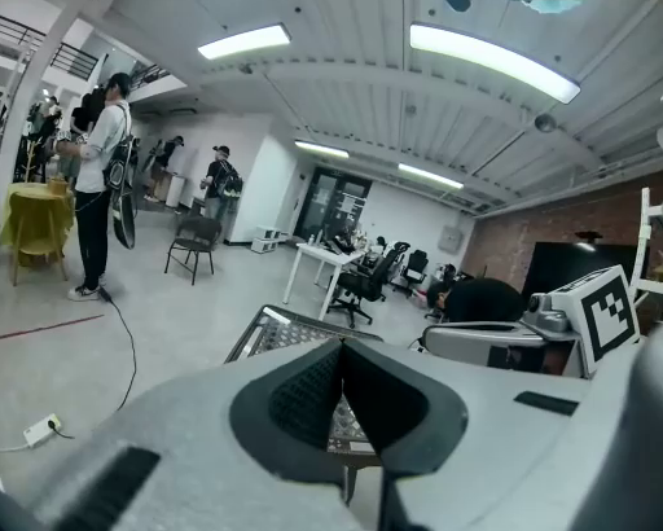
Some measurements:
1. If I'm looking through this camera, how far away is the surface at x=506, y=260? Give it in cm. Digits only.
262
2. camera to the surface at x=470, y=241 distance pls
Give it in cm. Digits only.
429
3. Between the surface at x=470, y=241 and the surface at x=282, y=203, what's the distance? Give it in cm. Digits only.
492
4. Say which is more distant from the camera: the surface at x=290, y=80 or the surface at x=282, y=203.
surface at x=282, y=203
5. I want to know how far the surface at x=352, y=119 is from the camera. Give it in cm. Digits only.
272
